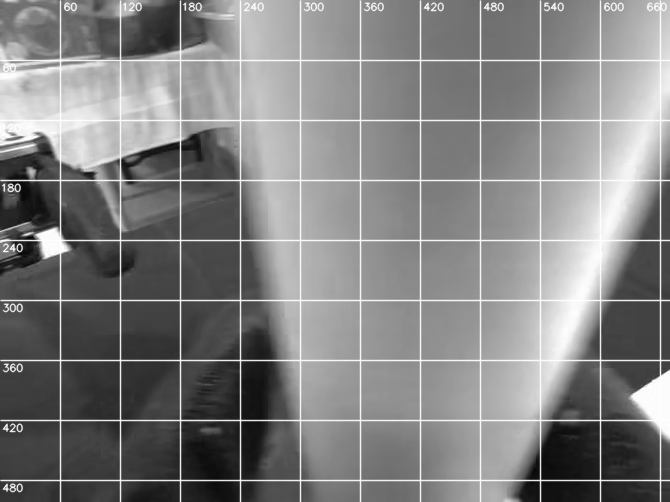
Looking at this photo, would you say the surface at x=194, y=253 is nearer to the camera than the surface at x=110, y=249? no
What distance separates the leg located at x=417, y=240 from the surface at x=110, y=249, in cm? 12.1 centimetres
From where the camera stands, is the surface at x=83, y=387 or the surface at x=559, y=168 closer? the surface at x=559, y=168
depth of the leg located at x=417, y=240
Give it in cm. 4.9 centimetres
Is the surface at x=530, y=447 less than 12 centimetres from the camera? yes
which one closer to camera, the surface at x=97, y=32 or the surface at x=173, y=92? the surface at x=97, y=32
